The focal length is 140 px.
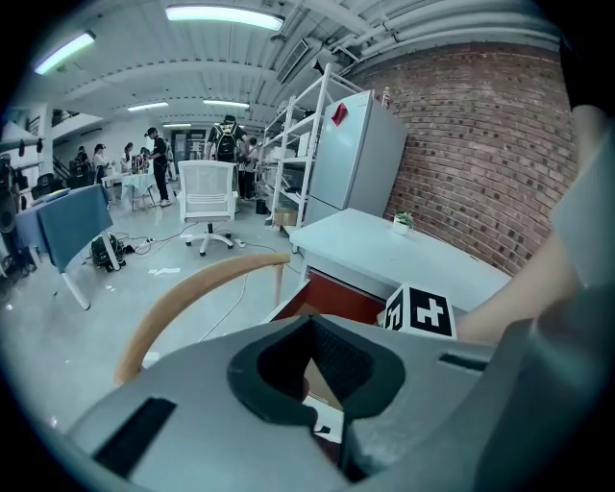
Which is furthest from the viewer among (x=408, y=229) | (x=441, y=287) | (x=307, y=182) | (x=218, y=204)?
(x=307, y=182)

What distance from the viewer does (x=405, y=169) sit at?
3.594ft

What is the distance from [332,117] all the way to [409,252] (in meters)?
1.166

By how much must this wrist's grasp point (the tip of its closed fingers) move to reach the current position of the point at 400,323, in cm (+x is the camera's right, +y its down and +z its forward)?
(8.3, 2.6, 1.2)

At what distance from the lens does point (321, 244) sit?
303 millimetres

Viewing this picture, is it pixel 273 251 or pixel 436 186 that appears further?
pixel 273 251

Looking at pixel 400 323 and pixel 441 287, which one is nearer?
pixel 400 323

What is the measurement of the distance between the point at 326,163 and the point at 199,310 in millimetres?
1443

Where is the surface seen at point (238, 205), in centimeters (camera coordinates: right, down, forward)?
(-153.4, -86.2, 292.3)

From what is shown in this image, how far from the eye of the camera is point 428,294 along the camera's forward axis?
13.6 cm

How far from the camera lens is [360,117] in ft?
2.440

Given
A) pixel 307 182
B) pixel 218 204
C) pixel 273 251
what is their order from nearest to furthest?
pixel 218 204, pixel 307 182, pixel 273 251

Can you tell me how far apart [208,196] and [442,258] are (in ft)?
5.228

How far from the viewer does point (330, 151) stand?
3.443ft

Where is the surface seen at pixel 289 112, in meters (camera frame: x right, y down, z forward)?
(-0.288, -1.936, 1.688)

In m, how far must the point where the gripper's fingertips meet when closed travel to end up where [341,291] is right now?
0.292

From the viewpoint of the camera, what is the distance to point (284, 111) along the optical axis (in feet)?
6.244

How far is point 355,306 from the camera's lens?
0.373 meters

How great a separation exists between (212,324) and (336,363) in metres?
0.979

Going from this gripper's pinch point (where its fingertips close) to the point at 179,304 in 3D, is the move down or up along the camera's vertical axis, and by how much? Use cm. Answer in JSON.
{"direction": "down", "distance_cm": 4.0}

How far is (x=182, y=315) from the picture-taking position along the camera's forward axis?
2.300 feet

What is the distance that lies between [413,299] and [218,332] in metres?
0.964

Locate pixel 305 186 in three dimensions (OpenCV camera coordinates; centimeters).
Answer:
(-4.2, -56.6, 136.3)

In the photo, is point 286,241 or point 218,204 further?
point 286,241

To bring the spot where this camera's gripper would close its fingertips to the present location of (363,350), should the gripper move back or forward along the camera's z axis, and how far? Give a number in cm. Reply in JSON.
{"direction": "back", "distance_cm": 4.9}

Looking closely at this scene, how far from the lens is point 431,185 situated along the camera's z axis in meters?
0.916

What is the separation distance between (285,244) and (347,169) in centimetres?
118.2
